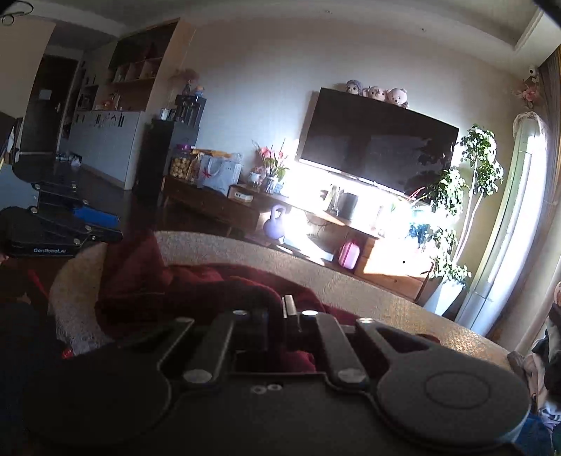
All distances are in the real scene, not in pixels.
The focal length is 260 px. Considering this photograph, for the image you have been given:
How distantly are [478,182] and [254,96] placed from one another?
2.091 m

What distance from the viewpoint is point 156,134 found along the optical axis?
2.379 meters

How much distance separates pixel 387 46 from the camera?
1.659m

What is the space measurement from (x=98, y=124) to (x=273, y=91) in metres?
2.685

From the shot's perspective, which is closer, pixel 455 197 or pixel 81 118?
pixel 455 197

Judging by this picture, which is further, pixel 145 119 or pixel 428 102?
pixel 145 119

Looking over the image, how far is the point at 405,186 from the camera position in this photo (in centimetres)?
182.5

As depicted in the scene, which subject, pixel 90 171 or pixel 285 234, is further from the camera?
pixel 90 171

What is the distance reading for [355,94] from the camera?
184.0cm

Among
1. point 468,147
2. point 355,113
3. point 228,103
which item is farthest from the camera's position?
point 228,103

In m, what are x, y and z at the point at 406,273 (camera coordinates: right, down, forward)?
(0.907, 0.225, 1.656)

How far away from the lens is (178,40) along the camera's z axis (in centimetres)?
230.7

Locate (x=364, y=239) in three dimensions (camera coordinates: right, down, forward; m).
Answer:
(0.630, -0.016, 1.811)

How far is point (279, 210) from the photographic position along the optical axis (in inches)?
82.17

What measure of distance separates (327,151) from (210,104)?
140.1 centimetres

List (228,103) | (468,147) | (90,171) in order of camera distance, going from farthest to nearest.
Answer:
(90,171), (228,103), (468,147)

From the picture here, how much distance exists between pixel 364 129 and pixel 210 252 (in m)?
1.728

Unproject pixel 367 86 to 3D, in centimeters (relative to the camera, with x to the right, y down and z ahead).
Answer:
(76.6, -130.6, 182.3)

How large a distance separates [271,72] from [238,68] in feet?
1.329

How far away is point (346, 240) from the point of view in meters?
1.935

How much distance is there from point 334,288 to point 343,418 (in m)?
0.695

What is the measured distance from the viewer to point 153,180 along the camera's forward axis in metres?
2.496

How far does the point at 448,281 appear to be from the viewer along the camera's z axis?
1.512m
